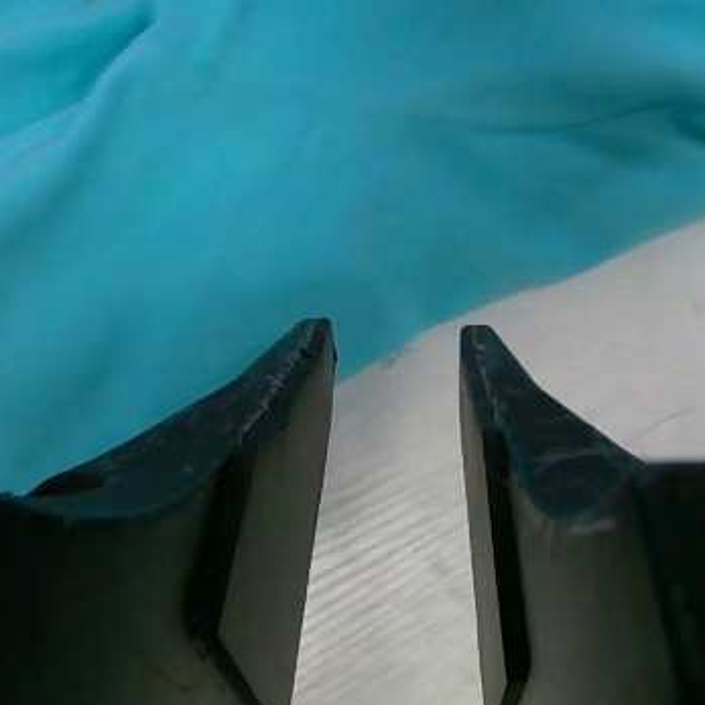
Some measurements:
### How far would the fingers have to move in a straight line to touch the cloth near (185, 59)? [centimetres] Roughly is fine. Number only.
9

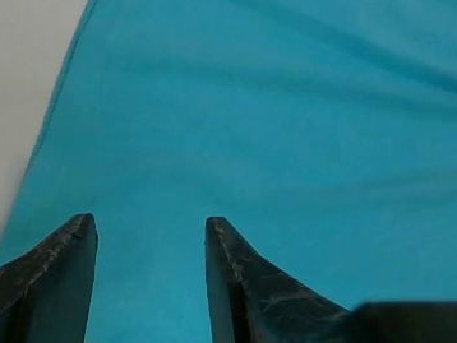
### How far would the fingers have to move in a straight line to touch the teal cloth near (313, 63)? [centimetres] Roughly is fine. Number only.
18

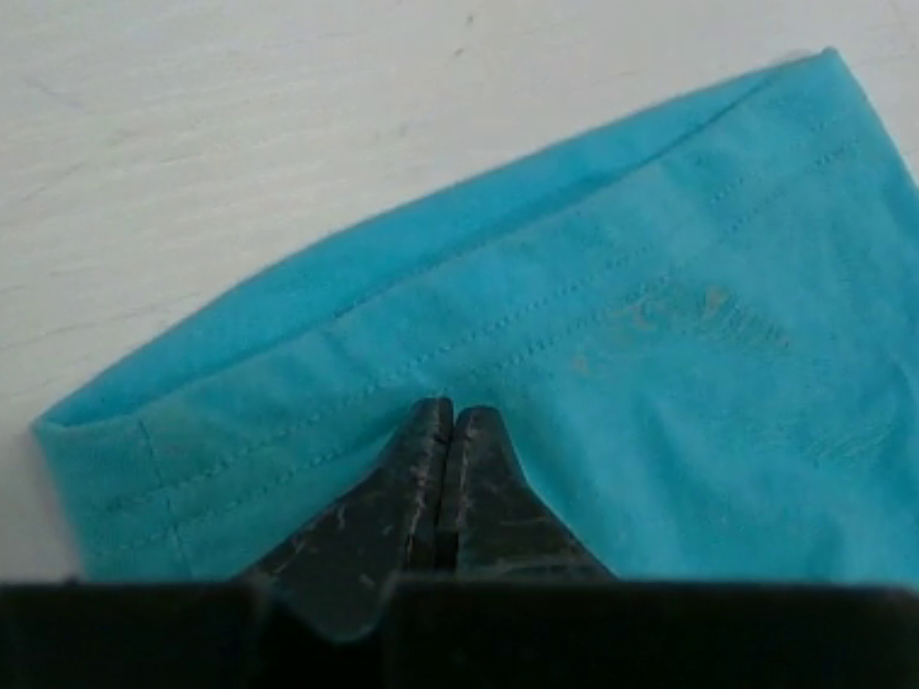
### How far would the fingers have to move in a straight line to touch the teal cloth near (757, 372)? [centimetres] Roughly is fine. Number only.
6

